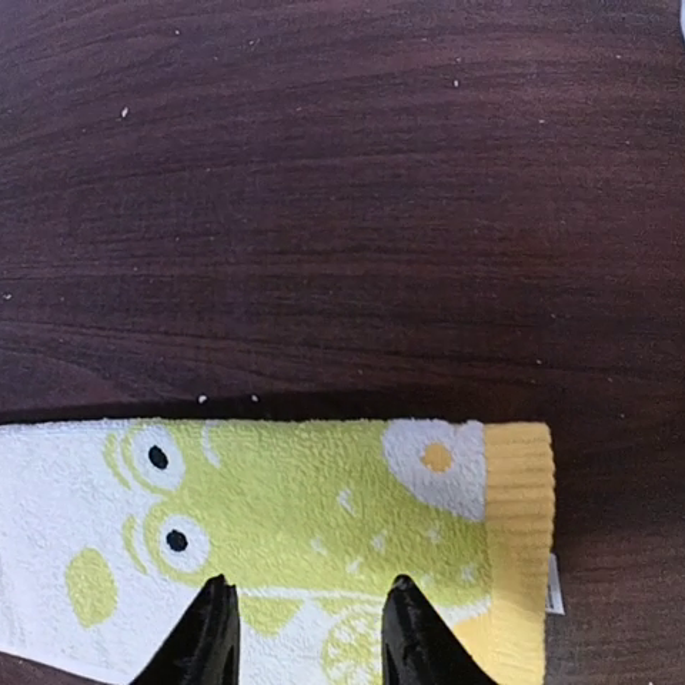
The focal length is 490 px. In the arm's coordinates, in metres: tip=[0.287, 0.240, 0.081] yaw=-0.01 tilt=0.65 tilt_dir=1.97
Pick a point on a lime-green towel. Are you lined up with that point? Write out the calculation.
Lime-green towel: pixel (60, 543)
Going straight down, the gripper lands at: (358, 540)
Offset right in the picture: about -0.133 m
Offset up in the picture: about -0.017 m
Picture right, in the arm's axes = (cos(yaw), sin(yaw)) = (cos(-0.01), sin(-0.01)) = (1.000, -0.010)
Picture up, in the arm's axes = (-sin(yaw), cos(yaw)) = (0.010, 1.000)
Move = offset right * picture right + offset up * picture up = -0.133 * (1.000, -0.010) + (-0.017) * (0.010, 1.000) = (-0.133, -0.016) m
Target = tip + move = (0.287, 0.240) + (-0.133, -0.016) = (0.154, 0.224) m
Length of the move = sqrt((-0.133)^2 + (-0.016)^2) = 0.134 m
Lined up (within 0.02 m)? 0.134 >= 0.02, so no
